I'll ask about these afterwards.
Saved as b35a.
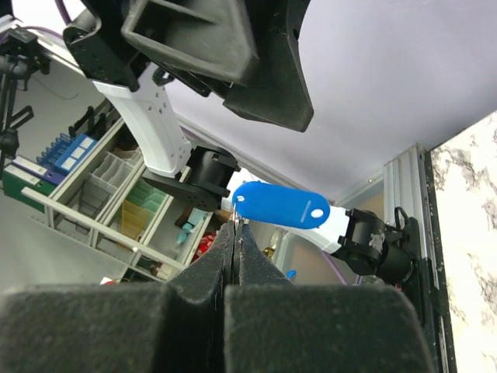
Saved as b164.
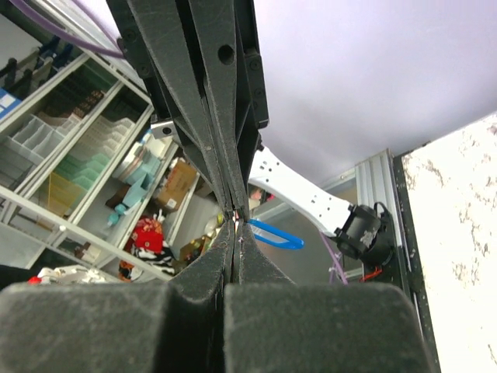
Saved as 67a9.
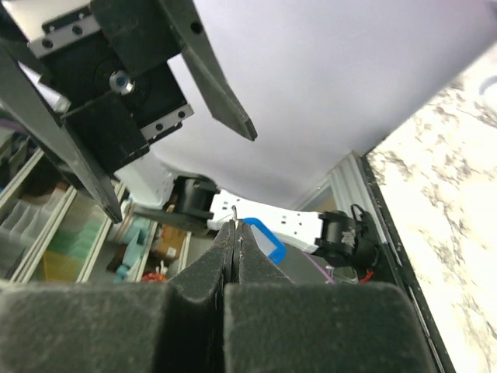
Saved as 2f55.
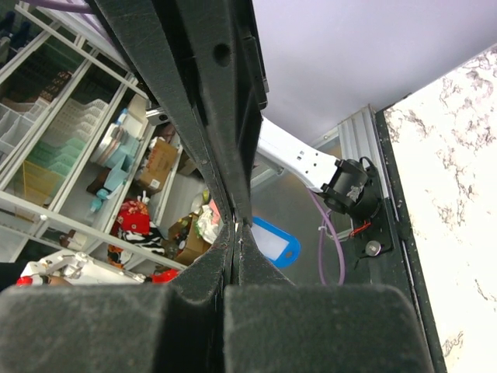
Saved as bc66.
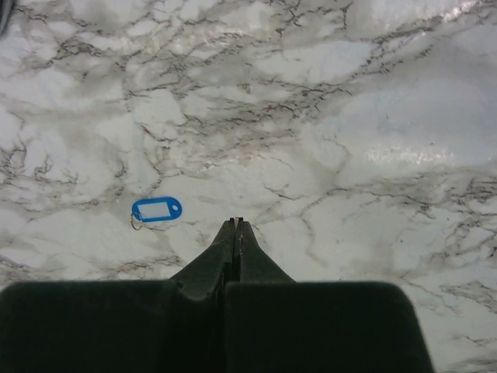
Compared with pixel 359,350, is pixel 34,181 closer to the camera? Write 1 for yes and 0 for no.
0
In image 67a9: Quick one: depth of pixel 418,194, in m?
0.568
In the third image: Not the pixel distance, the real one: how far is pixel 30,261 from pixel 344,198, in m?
1.908
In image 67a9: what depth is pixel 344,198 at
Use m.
0.749
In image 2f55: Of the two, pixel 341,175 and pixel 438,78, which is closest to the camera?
pixel 341,175
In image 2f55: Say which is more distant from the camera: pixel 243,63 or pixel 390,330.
pixel 243,63
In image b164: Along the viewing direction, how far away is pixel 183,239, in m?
2.472
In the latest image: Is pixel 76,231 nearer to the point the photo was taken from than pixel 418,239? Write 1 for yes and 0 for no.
0
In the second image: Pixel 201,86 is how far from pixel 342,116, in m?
0.638
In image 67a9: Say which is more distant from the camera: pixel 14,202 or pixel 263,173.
pixel 14,202
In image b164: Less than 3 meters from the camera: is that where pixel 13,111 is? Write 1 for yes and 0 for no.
1
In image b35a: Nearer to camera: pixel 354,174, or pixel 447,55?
pixel 447,55
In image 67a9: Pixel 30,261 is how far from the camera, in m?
1.792
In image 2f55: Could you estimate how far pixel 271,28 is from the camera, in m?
0.634
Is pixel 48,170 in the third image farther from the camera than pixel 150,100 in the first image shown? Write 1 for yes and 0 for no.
1
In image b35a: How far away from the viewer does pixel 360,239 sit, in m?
0.463
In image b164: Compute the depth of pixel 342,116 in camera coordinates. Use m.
0.731
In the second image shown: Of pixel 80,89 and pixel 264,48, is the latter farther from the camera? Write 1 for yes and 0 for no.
0
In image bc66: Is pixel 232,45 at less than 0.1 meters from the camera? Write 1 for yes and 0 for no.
0
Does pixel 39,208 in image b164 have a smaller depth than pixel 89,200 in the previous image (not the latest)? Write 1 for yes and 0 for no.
1
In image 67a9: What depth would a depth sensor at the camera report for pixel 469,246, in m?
0.455
